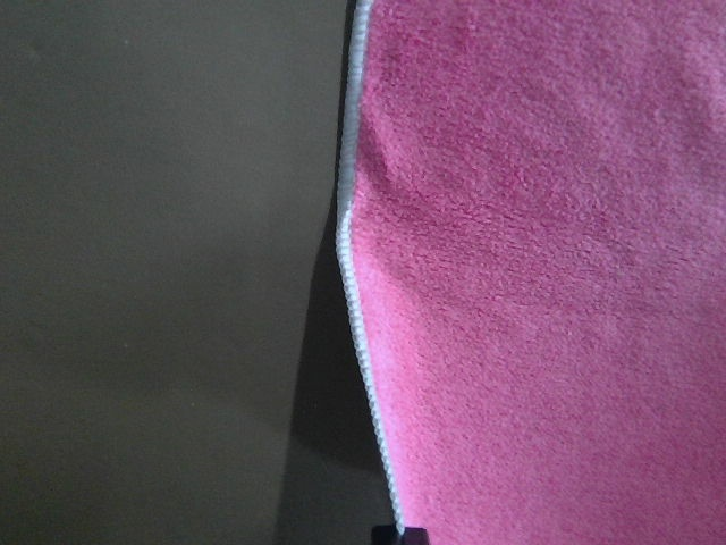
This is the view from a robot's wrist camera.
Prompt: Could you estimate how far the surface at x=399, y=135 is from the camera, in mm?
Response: Around 195 millimetres.

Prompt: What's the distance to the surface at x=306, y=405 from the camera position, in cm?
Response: Around 21.1 centimetres.

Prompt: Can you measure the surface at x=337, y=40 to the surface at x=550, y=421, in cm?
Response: About 16.8 centimetres apart.

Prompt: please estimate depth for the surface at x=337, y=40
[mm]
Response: Looks like 198 millimetres.

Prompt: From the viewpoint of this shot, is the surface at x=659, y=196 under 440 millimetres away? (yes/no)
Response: yes

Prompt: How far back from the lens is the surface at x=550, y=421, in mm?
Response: 208 millimetres, roughly.

